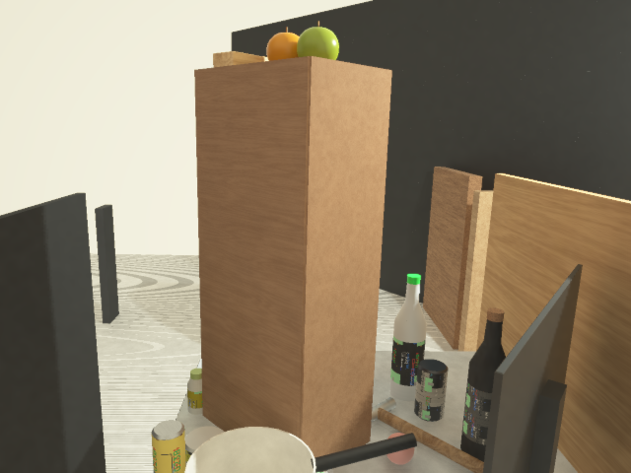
pixel x=302, y=466 depth value - 81.7 cm
sensor-to-bottle seen at x=195, y=392 distance - 106.8 cm
depth reading for pixel x=245, y=454 - 85.5 cm
the can seen at x=431, y=389 depth estimate - 105.9 cm
the hammer seen at x=424, y=437 range from camera - 98.8 cm
viewer distance to pixel x=411, y=421 - 107.9 cm
